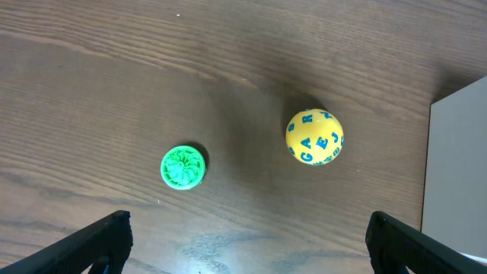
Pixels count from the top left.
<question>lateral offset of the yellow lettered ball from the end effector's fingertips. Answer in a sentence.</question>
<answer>The TCP must translate sideways to align with the yellow lettered ball, by 7.3 cm right.</answer>
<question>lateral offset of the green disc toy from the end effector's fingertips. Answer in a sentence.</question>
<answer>The TCP must translate sideways to align with the green disc toy, by 7.2 cm left.</answer>
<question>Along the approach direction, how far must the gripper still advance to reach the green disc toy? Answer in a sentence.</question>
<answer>In the gripper's forward direction, the gap from the tips to the green disc toy measures 17.3 cm.</answer>
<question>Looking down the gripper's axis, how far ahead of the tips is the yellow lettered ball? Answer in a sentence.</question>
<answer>Ignoring sideways offset, the yellow lettered ball is ahead of the fingertips along the approach axis by 16.8 cm.</answer>
